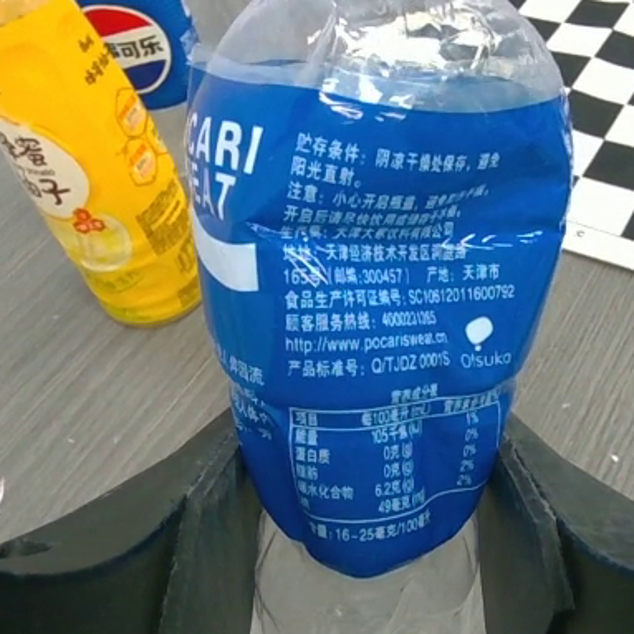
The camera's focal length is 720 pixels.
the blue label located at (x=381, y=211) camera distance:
93 mm
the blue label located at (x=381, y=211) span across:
47 mm
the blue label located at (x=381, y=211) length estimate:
66 mm
